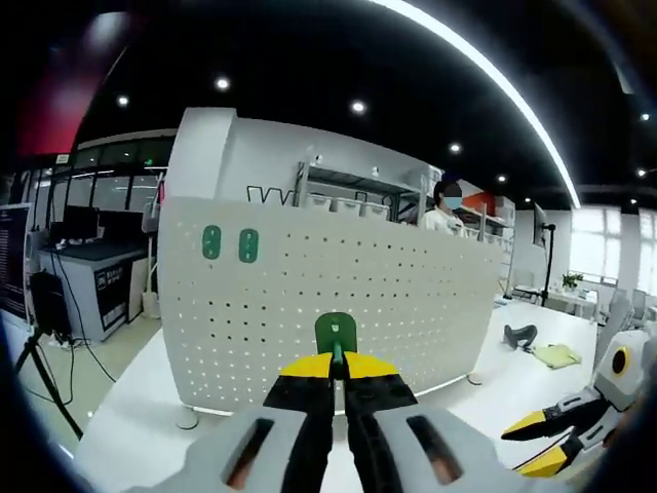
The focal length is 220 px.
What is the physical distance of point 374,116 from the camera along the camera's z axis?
100.43 inches

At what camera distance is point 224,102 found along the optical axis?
2130mm

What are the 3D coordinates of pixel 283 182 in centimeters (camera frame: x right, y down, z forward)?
(-63.5, -87.8, 259.2)

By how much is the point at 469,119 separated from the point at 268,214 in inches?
126.24

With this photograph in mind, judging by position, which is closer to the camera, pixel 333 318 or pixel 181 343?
pixel 333 318

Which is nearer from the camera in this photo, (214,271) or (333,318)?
(333,318)

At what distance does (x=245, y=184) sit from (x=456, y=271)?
2605mm

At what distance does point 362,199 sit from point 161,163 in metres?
3.209

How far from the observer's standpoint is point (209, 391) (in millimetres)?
267

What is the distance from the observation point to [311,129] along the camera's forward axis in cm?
265.0

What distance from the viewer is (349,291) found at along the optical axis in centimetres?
31.8

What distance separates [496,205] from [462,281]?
4983mm

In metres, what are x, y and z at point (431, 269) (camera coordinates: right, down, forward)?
(0.176, 0.032, 0.362)

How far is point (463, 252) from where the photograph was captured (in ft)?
1.267

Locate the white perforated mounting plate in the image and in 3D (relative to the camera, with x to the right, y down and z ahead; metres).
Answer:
(339, 288), at (0.008, 0.053, 0.313)

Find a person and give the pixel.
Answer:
[443, 211]

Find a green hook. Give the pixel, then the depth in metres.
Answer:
(336, 331), 0.122 metres

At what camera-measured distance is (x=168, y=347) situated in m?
0.242

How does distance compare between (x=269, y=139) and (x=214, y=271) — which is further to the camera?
(x=269, y=139)

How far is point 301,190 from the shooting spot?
80.31 inches
